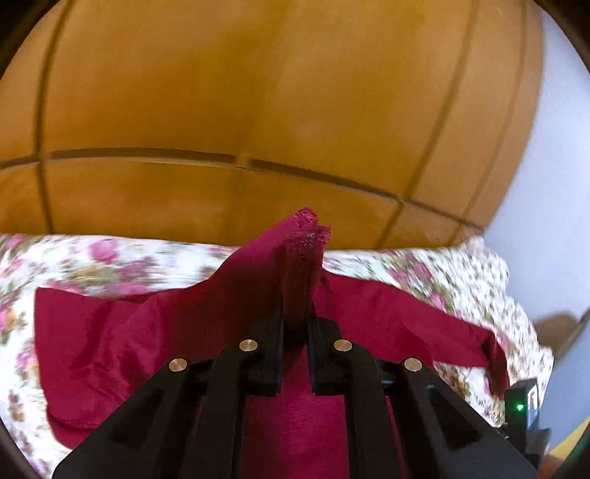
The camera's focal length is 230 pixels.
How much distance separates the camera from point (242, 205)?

15.7 inches

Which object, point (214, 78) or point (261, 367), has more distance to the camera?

Point (214, 78)

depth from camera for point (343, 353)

2.9 inches

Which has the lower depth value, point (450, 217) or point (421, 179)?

Point (421, 179)

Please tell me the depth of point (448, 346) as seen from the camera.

11.5 inches

